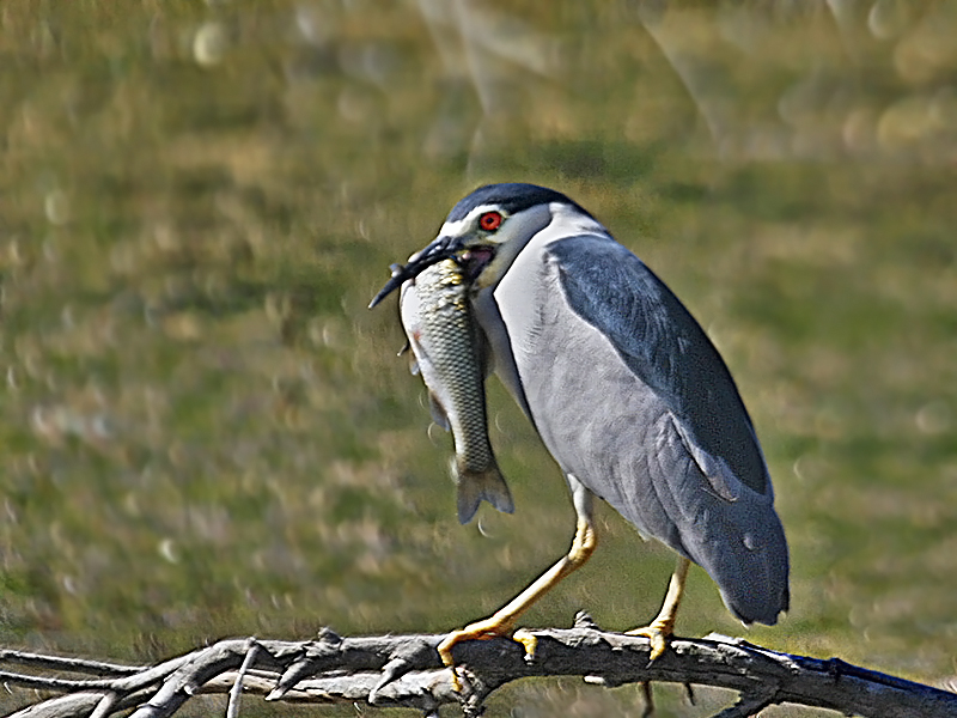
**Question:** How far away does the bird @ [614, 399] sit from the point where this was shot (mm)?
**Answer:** 1681 mm

